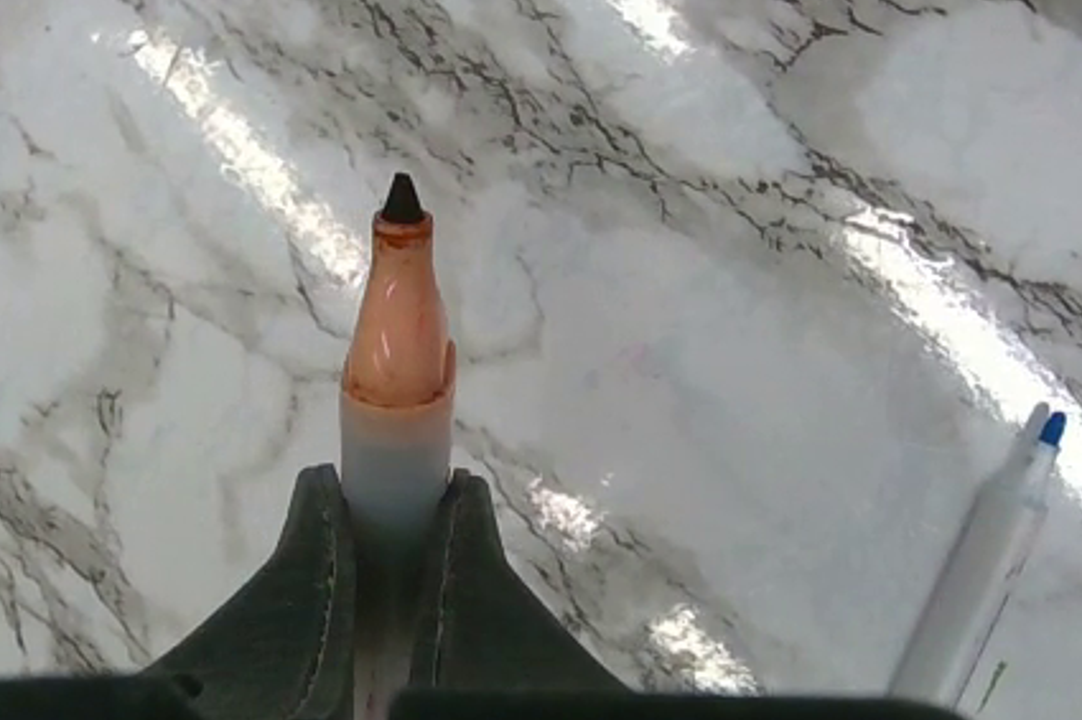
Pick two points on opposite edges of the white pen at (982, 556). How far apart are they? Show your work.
Actual size ≈ 1.4 cm
Opposite edges: (956, 544), (1016, 572)
Apparent size = sqrt((1016 - 956)^2 + (572 - 544)^2) = 66 px
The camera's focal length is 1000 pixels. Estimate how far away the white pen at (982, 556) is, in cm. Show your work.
Depth = focal length * actual size / apparent size = 1000 * 1.4 / 66 = 21.2 cm
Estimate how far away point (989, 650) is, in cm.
22.3
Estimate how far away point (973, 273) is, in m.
0.214
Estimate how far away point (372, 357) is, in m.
0.119
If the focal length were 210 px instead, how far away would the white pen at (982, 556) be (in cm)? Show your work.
Depth = focal length * actual size / apparent size = 210 * 1.4 / 66 = 4.5 cm
